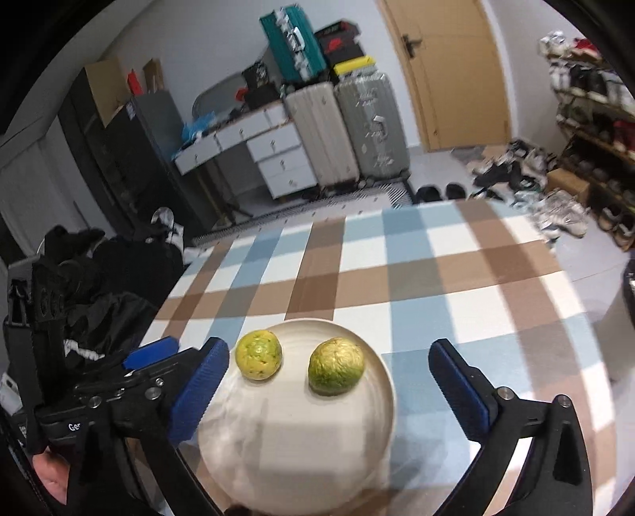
[request] Would you say the surface at <414, 180> is behind the surface at <406, 297>, depth-wise, from the camera's view? Write 1 for yes and 0 for no.
[reply] 1
[request] How far from the camera would you say the surface at <413, 399> is?
[reply] 17.9 cm
[request] Estimate the true distance between the surface at <227, 143> and the surface at <413, 399>.
[reply] 179.1 cm
[request] How far does the camera sit from the surface at <235, 95>?
[reply] 151.5 cm
[request] Report the depth value at the surface at <393, 97>.
[reply] 115.0 cm
[request] Give an estimate of the distance between the surface at <414, 180> and the surface at <393, 97>.
[reply] 58.7 cm
[request] distance the surface at <269, 263> and the surface at <406, 297>
[reply] 23.8 cm
[request] which one is more distant the surface at <227, 143> or the surface at <269, 263>
[reply] The surface at <227, 143>
